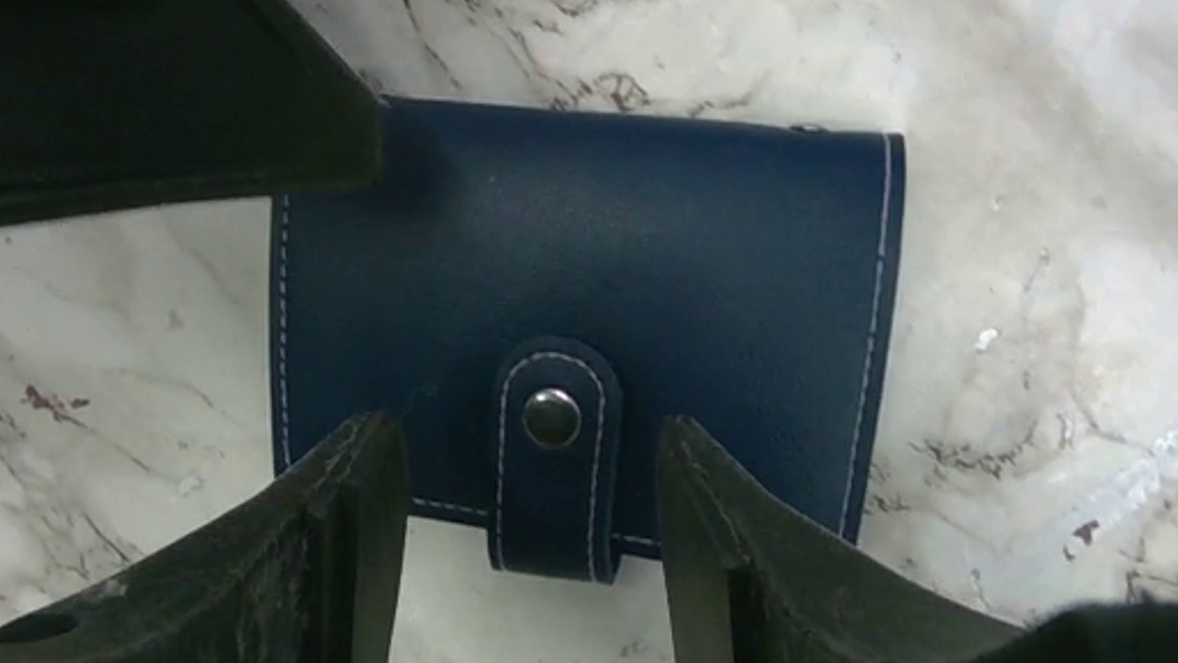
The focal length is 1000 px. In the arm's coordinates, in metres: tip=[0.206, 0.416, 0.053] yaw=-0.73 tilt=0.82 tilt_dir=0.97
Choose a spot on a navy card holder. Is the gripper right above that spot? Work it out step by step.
Navy card holder: at (587, 275)
Spot straight below the gripper: (541, 421)
Error right in the picture ≈ 0.006 m
Error up in the picture ≈ 0.023 m
Picture right, in the arm's axes = (cos(yaw), sin(yaw)) = (cos(-0.73), sin(-0.73)) = (0.745, -0.667)
Picture up, in the arm's axes = (-sin(yaw), cos(yaw)) = (0.667, 0.745)
Move = error right × picture right + error up × picture up = 0.006 × (0.745, -0.667) + 0.023 × (0.667, 0.745) = (0.020, 0.013) m
New position = tip + move = (0.206, 0.416) + (0.020, 0.013) = (0.226, 0.429) m
Length of the move = √(0.020² + 0.013²) = 0.024 m
Lined up (within 0.02 m)? 0.024 ≥ 0.02, so no
